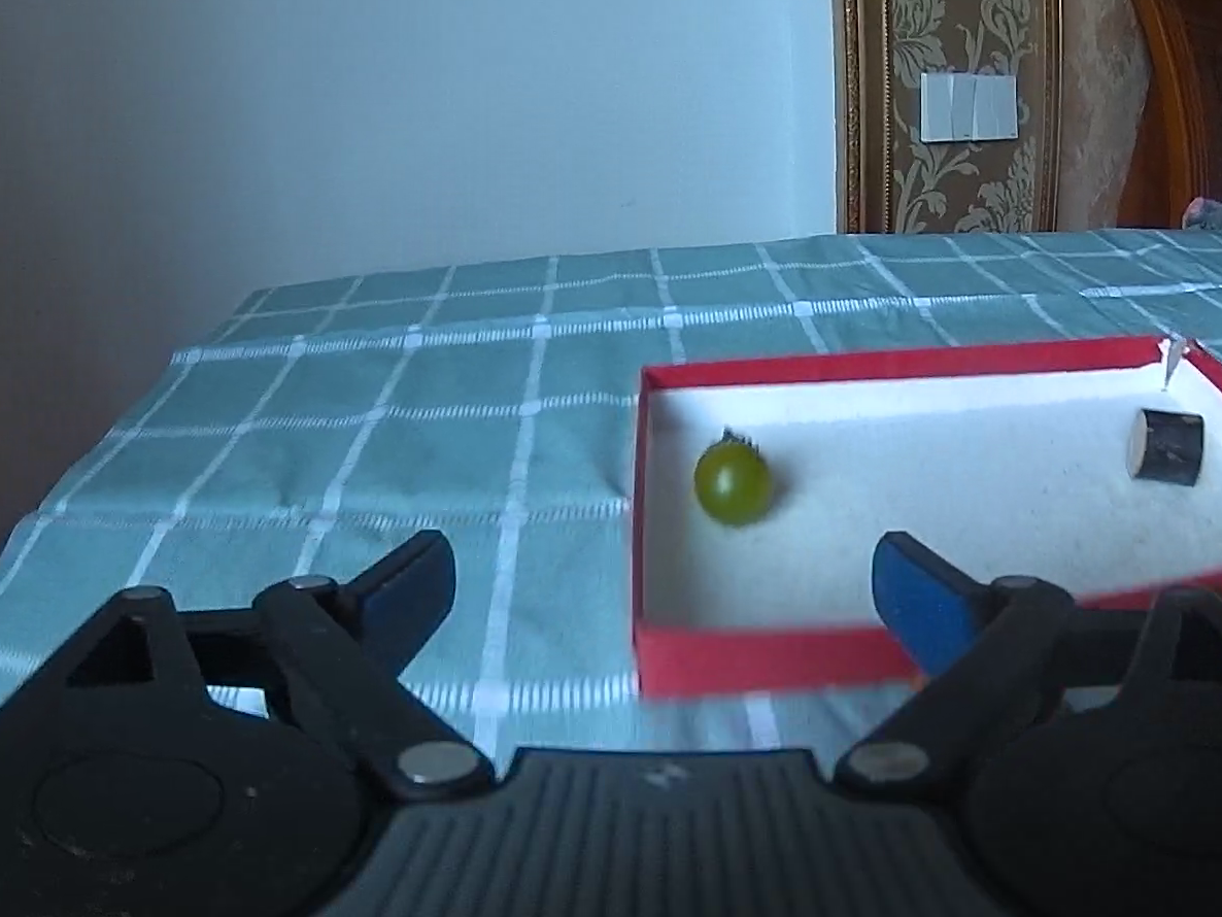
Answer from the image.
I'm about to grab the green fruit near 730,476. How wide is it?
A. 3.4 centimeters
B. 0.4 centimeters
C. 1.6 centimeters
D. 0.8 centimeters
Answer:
A
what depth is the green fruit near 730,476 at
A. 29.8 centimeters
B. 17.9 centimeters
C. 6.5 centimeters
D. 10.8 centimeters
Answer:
A
